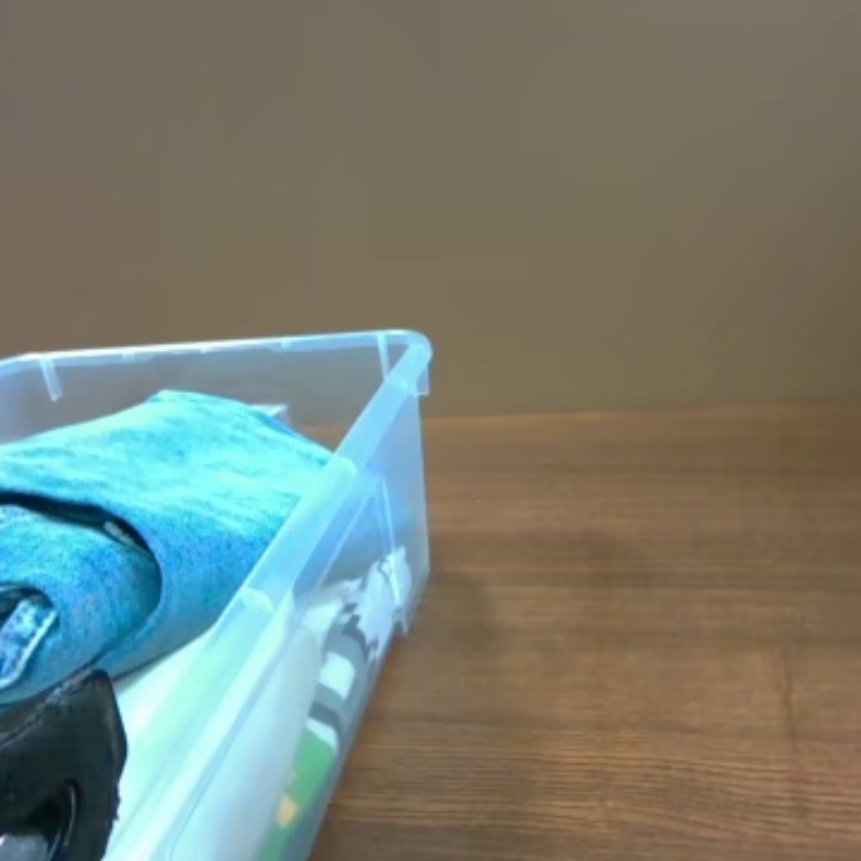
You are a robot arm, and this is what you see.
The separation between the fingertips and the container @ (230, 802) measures 6.2 inches.
